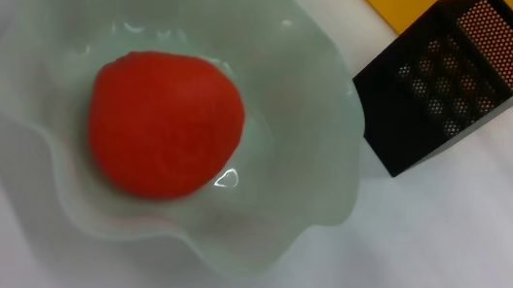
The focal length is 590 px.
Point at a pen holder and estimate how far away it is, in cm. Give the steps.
Position in the image: (440, 82)
Edges: (407, 29), (476, 127)
Apparent size = sqrt((476 - 407)**2 + (127 - 29)**2) = 120 px
True size ~ 7.3 cm
Distance from the camera = focal length * true size / apparent size = 590 * 7.3 / 120 = 35.9 cm
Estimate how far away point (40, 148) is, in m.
0.317
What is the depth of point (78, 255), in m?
0.292
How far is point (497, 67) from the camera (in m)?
0.413
